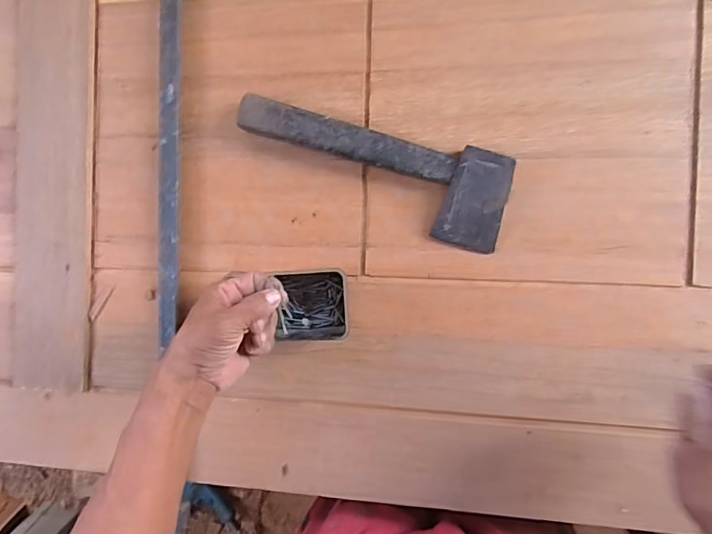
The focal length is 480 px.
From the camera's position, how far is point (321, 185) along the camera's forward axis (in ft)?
1.91

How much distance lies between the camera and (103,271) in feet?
1.98

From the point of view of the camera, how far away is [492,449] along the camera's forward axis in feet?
1.86

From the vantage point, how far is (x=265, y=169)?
58.8 centimetres

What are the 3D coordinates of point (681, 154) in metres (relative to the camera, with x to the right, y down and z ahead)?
(0.346, -0.121, 0.543)

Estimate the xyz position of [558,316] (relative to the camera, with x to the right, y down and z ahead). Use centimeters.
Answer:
(22.7, 5.6, 56.6)

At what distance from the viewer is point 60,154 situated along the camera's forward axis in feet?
1.95

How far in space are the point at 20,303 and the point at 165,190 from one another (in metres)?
0.27

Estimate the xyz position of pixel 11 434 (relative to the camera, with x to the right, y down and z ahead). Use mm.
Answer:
(-470, 229, 614)

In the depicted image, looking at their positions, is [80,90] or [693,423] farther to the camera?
[80,90]

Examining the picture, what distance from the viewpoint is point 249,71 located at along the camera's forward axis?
58.0 cm

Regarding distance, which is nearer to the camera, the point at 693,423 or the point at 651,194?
the point at 693,423

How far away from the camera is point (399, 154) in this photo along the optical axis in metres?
0.54

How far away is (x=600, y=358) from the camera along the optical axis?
56.4cm

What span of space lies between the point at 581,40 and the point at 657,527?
20.83 inches

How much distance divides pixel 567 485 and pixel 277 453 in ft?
1.11

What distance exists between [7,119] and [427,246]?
0.59 m

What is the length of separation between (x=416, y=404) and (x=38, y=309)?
50.8 cm

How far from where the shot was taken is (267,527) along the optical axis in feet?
4.22

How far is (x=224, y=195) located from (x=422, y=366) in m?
0.32
